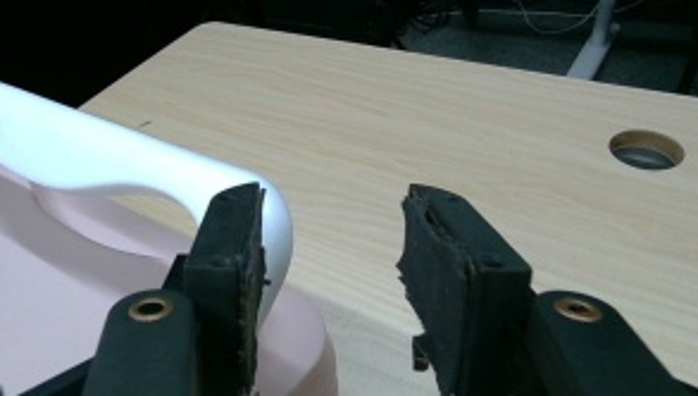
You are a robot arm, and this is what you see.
Question: Which sits closer to the camera, pixel column 677, row 17 or pixel column 620, row 175, in this frame? Reply in plain English.
Answer: Pixel column 620, row 175 is closer to the camera.

Question: Can you tell how far pixel column 622, row 268 is from the camera? Reply in plain English.
Answer: Its depth is about 350 mm.

Question: Is pixel column 237, row 1 further away from the camera than pixel column 382, row 103? (Y/N)
Answer: Y.

Question: camera to pixel column 349, row 328 distance pls
Reply in plain English.
Answer: That's 334 mm.

Question: How far is pixel column 382, row 103 from pixel column 349, row 328? Reply in plain English.
Answer: Approximately 249 mm.

Question: What's the depth to pixel column 453, row 70? Reply in plain English.
Answer: I'd say 540 mm.

Question: Distance of pixel column 620, row 175 relative to pixel column 237, row 1? Reply in plain English.
Answer: It comes to 1453 mm.

